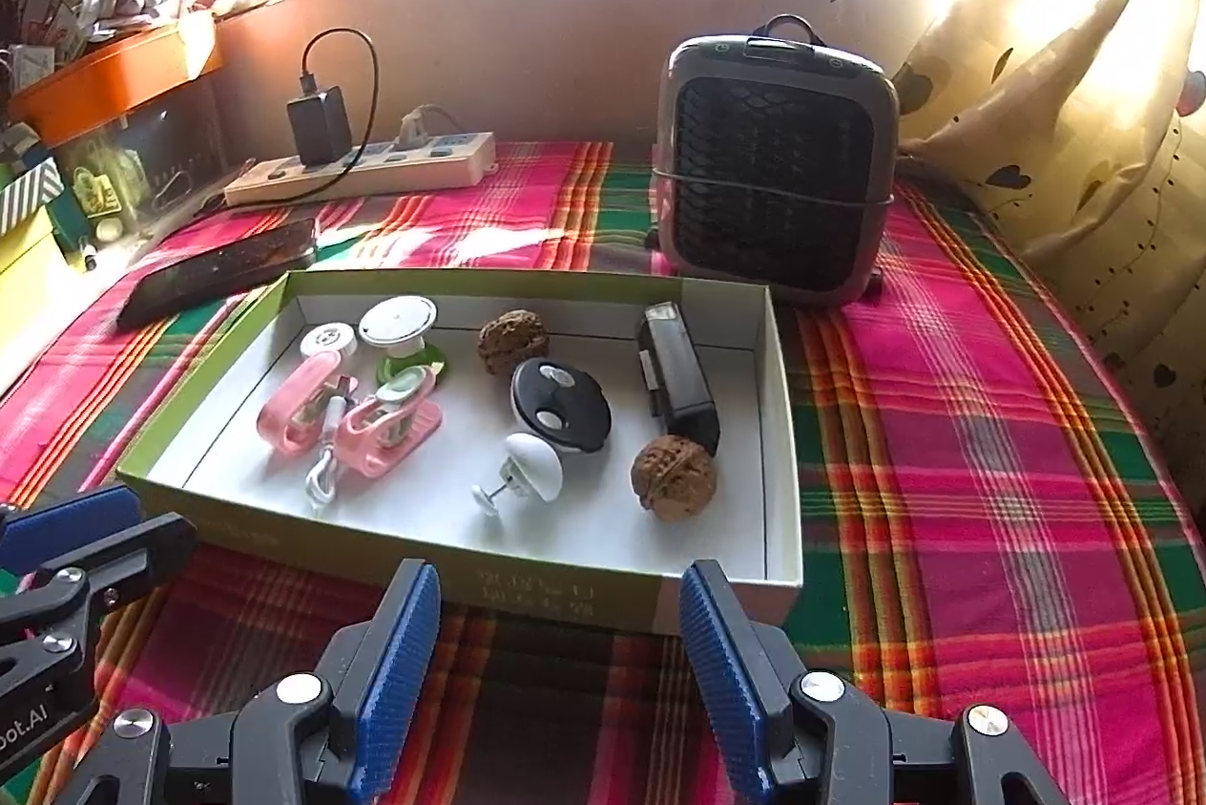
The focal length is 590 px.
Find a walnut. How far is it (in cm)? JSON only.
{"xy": [672, 472], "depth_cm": 18.2}
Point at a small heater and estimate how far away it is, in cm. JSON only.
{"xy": [778, 136], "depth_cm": 22.7}
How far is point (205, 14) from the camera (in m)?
0.44
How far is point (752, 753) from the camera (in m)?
0.07
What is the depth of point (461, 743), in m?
0.15
